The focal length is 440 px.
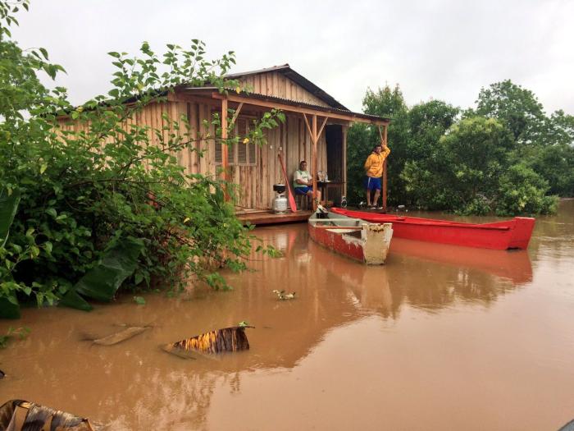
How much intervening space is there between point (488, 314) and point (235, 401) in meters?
2.76

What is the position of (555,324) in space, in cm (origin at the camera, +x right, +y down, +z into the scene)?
(238, 97, 387)

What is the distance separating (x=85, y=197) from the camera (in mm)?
4223

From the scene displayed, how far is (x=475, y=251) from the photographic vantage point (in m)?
7.62

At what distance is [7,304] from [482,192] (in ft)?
48.1

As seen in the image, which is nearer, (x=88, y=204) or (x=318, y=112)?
(x=88, y=204)

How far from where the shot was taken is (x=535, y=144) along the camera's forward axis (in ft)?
90.1

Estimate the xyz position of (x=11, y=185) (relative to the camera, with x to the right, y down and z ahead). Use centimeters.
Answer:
(-203, -22, 321)

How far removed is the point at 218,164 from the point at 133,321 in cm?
782

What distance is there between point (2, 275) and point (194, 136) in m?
7.77

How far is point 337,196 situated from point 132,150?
11771mm

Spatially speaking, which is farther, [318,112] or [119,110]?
[318,112]

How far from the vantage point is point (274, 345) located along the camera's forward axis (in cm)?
343

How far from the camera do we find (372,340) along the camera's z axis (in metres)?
3.53

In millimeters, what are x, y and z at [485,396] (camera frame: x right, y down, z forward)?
(1204, 1092, 2641)

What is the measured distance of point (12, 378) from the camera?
9.32ft

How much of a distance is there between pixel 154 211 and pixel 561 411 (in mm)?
3673

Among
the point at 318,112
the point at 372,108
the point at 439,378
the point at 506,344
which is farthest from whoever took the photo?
the point at 372,108

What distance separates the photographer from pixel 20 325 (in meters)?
3.79

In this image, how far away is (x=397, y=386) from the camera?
9.04 feet

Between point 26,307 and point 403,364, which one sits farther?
point 26,307

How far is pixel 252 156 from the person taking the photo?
1241 cm

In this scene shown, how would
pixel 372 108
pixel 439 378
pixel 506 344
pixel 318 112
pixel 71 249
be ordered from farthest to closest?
pixel 372 108
pixel 318 112
pixel 71 249
pixel 506 344
pixel 439 378
